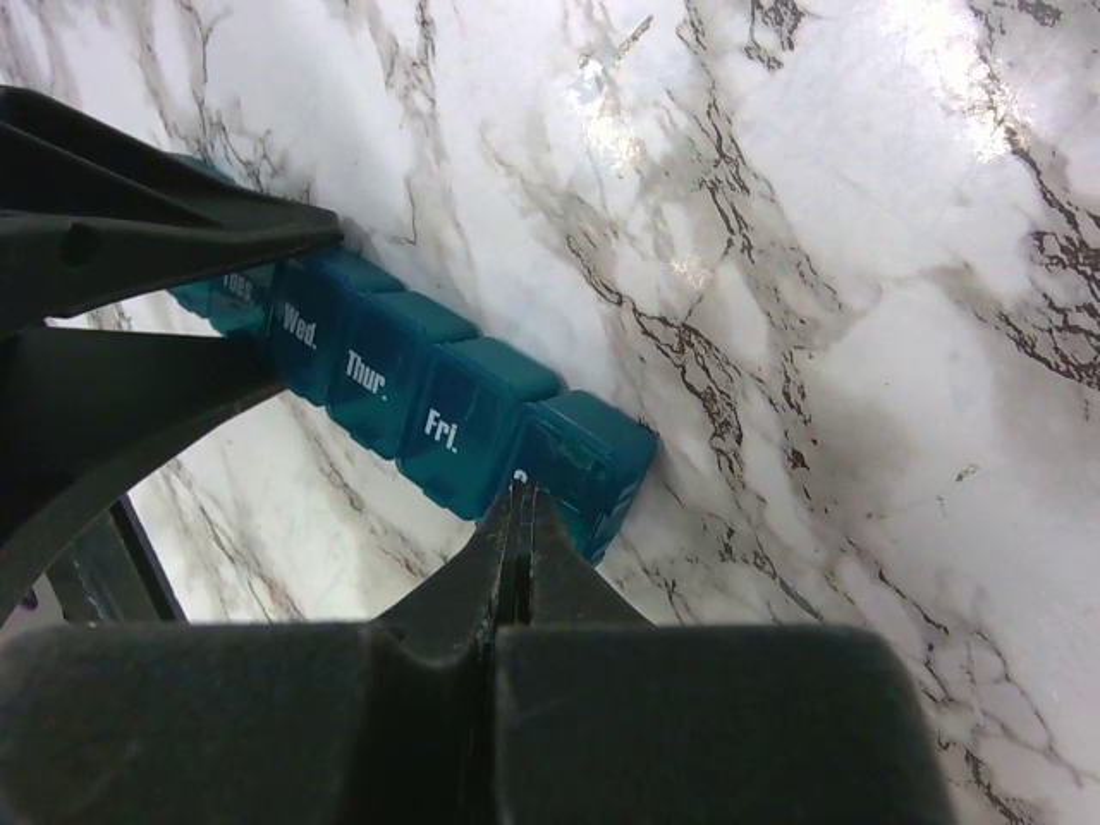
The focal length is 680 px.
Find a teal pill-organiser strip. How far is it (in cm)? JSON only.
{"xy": [471, 416], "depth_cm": 16.0}
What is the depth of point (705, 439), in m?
0.153
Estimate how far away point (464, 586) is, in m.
0.090
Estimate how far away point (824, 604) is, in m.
0.146
